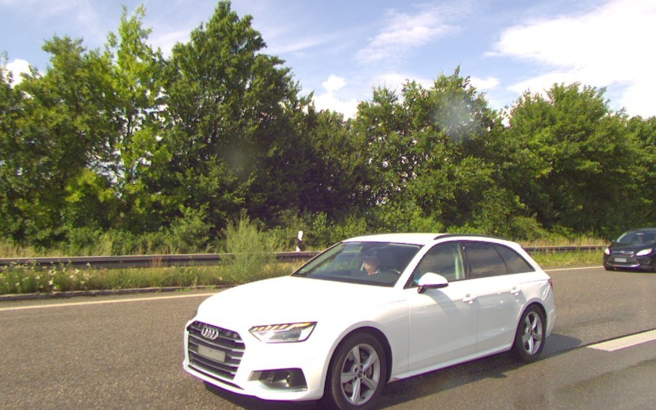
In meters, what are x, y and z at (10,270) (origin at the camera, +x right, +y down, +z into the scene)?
(-6.63, 1.32, 10.84)

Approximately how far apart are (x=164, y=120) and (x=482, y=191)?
1942cm

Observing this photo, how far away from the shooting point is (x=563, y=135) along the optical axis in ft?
103

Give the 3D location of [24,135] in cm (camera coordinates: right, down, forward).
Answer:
(-841, -184, 1457)

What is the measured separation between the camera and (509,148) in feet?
94.4

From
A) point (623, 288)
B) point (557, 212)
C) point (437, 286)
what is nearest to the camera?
point (437, 286)

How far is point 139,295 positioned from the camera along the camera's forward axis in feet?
36.4

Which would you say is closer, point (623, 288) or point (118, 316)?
point (118, 316)

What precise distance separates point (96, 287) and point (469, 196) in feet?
64.6

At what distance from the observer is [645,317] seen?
30.8 ft

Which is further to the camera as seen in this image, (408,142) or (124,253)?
(408,142)

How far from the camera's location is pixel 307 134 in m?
25.6

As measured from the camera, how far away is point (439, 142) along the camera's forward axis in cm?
2662

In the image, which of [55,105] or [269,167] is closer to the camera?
[55,105]

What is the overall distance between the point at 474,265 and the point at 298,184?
1647cm

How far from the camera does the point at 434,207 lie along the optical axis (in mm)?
26528

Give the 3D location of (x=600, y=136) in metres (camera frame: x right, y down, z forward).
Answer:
(14.78, -3.54, 30.64)

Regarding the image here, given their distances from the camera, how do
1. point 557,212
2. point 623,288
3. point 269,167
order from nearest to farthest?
point 623,288 < point 269,167 < point 557,212

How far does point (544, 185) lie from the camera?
3178 cm

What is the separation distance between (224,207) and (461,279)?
44.2 feet

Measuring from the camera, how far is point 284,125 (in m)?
20.7

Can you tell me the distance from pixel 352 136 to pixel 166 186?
34.7 ft

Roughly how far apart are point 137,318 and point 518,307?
5.59m
